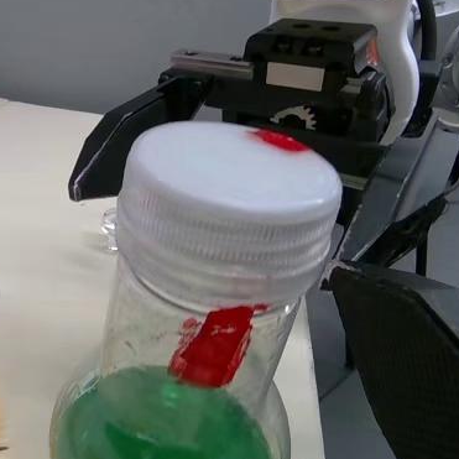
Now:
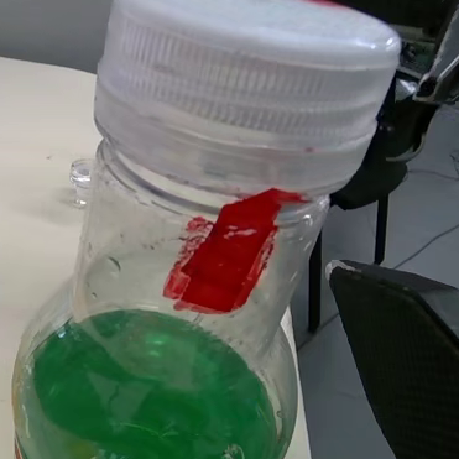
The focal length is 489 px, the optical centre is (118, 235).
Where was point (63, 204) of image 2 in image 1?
[95, 251]
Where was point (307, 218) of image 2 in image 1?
[276, 319]
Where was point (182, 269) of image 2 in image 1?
[180, 355]
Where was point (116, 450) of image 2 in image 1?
out of view
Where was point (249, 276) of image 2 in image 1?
[232, 361]
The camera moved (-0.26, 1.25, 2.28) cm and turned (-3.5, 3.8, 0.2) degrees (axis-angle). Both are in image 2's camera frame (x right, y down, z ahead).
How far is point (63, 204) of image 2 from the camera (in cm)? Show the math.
In image 1: (95, 251)
Lens distortion: small
With the camera's turn undone = (95, 251) rotated by (3.5, -3.8, -0.2) degrees = (62, 221)
Parallax in y = 221 - 204 = 17 px
Pixels from centre = 221 - 235 = -14 px
Depth = (focal length × move down - pixels from centre × move ahead) / parallax = (489 × 1.25 - (-14) × 2.28) / 17 = (611.25 - (-31.92)) / 17 = 643.17 / 17 = 37.8 cm
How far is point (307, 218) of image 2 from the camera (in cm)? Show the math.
In image 1: (276, 319)
Lens distortion: small
With the camera's turn undone = (276, 319) rotated by (3.5, -3.8, -0.2) degrees = (240, 287)
Parallax in y = 287 - 218 = 69 px
Pixels from centre = 287 - 235 = 52 px
Depth = (focal length × move down - pixels from centre × move ahead) / parallax = (489 × 1.25 - 52 × 2.28) / 69 = (611.25 - 118.56) / 69 = 492.69 / 69 = 7.1 cm
